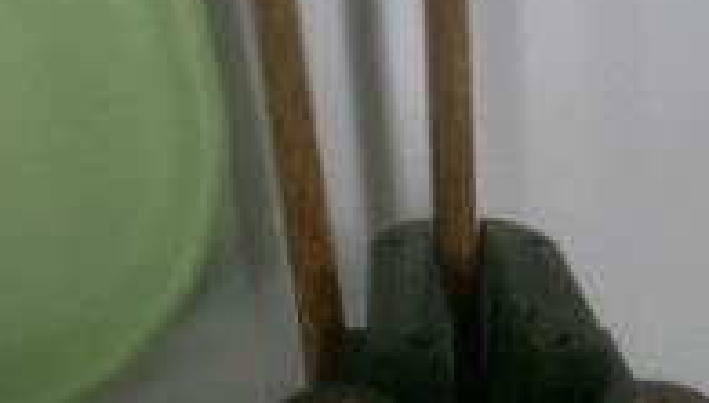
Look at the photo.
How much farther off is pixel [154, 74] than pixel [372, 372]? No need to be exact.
Pixel [154, 74] sits 30 millimeters further back.

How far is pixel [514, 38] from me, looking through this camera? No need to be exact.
Approximately 116 millimeters.

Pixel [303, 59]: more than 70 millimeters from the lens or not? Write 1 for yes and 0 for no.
1

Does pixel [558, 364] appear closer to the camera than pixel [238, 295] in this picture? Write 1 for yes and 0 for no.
1

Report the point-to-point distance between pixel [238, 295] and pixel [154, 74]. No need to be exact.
About 33 millimeters, straight-line.

